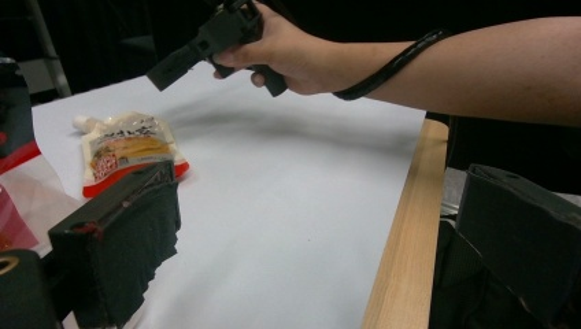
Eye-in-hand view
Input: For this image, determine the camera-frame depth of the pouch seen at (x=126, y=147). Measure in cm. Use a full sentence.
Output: The pouch seen at (x=126, y=147) sits 30.2 cm from the camera.
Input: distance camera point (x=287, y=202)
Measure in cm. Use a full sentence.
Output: Point (x=287, y=202) lies at roughly 27.4 cm from the camera.
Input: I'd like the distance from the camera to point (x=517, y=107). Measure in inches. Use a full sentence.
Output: The z-distance from the camera to point (x=517, y=107) is 10.9 in.
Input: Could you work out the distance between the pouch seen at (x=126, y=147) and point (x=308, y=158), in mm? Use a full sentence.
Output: The segment joining the pouch seen at (x=126, y=147) and point (x=308, y=158) has a length of 193 mm.
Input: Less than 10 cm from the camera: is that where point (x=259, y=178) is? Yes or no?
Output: no
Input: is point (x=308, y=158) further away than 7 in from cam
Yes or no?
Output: yes
